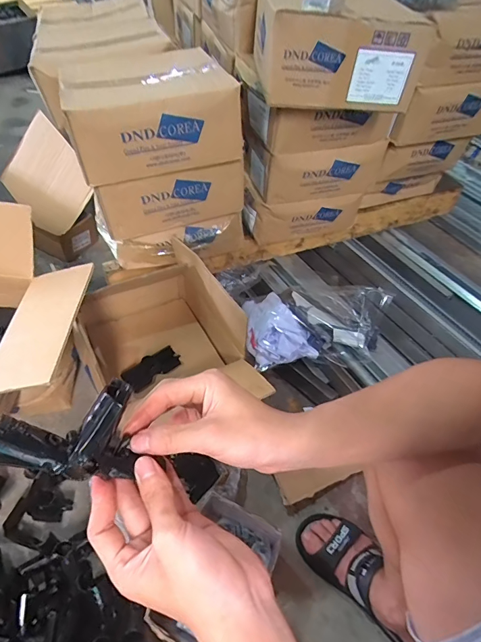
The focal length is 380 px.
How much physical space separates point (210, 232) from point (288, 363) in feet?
1.180

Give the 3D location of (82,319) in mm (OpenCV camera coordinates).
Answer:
(-376, -2, 901)

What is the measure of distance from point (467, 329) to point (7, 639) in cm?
116.3

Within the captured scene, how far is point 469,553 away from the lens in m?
0.406

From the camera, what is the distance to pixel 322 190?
0.942m

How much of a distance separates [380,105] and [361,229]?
1.740ft

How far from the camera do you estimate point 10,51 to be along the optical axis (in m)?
1.781

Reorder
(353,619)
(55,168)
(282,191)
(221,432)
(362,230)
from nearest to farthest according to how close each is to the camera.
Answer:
1. (221,432)
2. (353,619)
3. (282,191)
4. (55,168)
5. (362,230)

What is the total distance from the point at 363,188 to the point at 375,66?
1.353 ft

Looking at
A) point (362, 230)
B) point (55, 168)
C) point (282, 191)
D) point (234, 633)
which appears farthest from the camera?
point (362, 230)

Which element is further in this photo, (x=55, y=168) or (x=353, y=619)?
(x=55, y=168)

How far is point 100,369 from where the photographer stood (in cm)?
88.3

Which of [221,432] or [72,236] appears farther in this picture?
[72,236]

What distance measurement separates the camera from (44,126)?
1.050 metres

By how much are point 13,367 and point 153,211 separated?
15.96 inches

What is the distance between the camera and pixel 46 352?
1.911ft

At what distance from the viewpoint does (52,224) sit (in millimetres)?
1147

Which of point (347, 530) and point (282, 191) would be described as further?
point (282, 191)

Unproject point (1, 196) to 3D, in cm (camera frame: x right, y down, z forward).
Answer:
(-86.7, -45.2, 137.8)

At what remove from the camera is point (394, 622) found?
579 millimetres

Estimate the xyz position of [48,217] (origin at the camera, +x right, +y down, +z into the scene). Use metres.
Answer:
(-0.574, -0.311, 1.138)

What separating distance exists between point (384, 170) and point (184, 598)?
1.073m

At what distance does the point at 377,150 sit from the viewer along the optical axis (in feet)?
3.072
